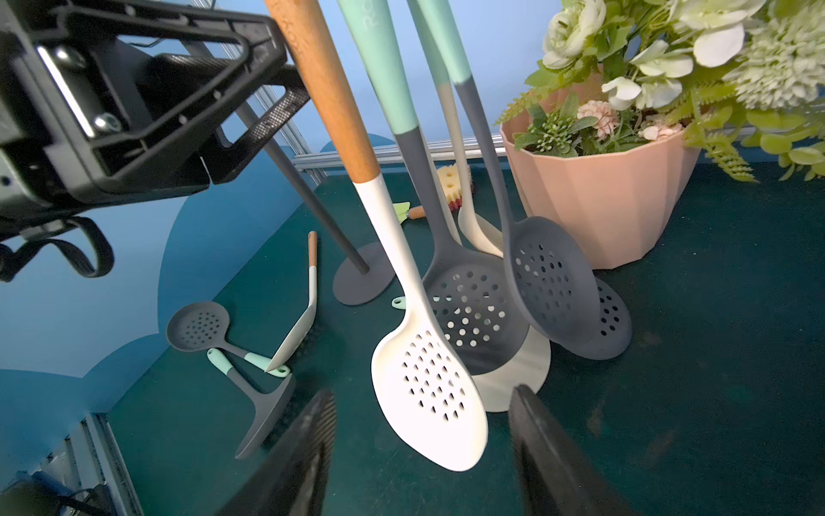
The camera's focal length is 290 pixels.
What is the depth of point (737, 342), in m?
0.282
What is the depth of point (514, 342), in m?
0.257
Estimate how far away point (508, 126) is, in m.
0.351
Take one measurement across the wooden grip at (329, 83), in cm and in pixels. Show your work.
Actual span ≈ 1.9 cm
Edges: (309, 94), (345, 76)
Span in the image = √((345 − 309)² + (94 − 76)²) = 40 px
